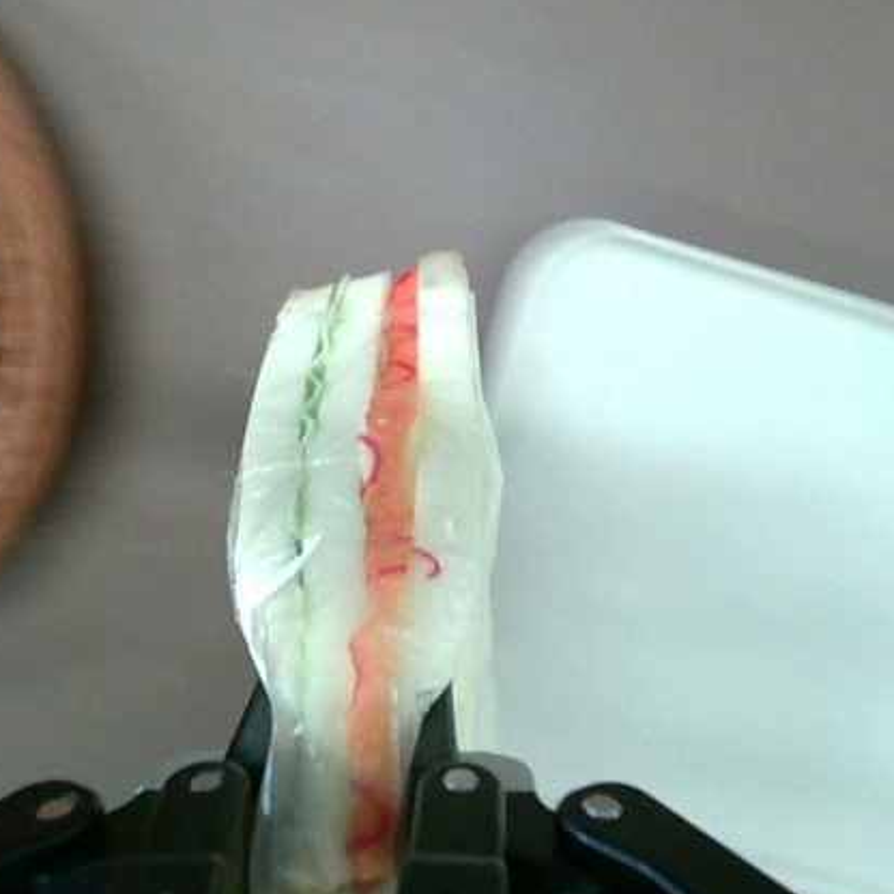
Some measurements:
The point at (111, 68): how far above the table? 0.0 centimeters
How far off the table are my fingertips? 19.0 centimeters
